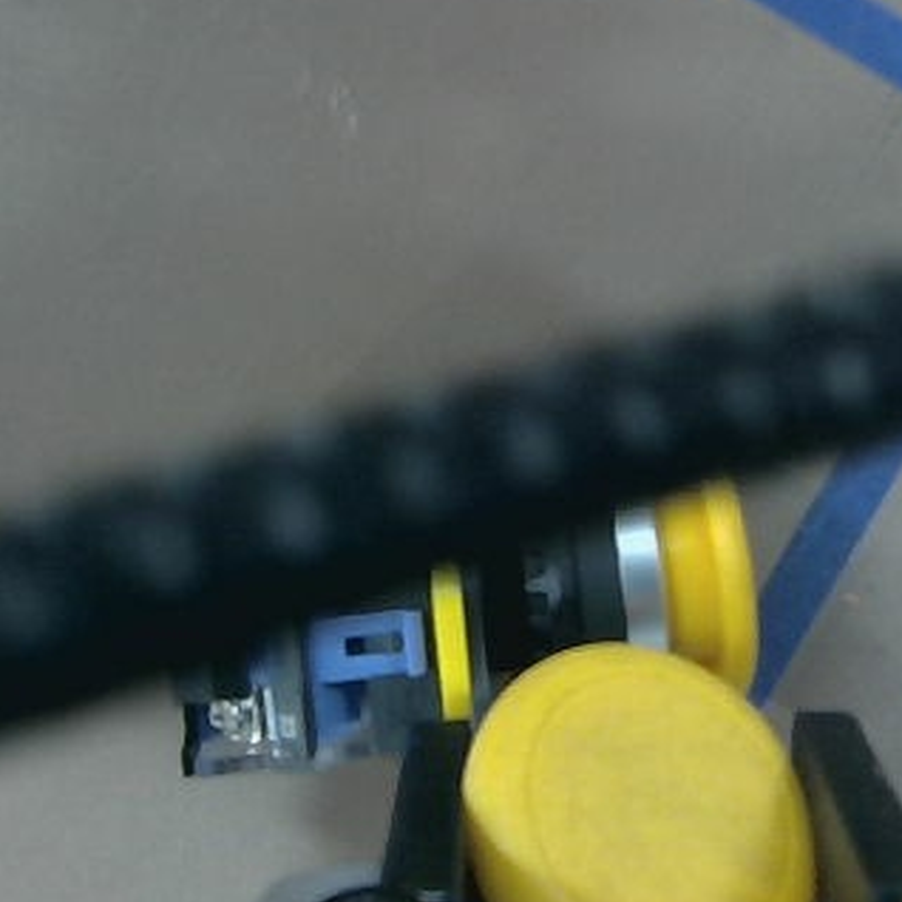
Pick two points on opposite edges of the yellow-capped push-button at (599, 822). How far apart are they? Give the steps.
True size ≈ 3.6 cm
Edges: (469, 822), (806, 822)
Size in the image = 806 - 469 = 337 px
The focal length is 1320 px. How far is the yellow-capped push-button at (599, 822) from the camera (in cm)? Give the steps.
Distance = focal length × true size / size in the image = 1320 × 3.6 / 337 = 14.1 cm
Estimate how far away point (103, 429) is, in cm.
19.9
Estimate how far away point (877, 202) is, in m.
0.21
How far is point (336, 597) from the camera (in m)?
0.18
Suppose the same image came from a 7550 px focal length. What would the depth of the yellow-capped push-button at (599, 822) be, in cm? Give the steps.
Distance = focal length × true size / size in the image = 7550 × 3.6 / 337 = 80.7 cm
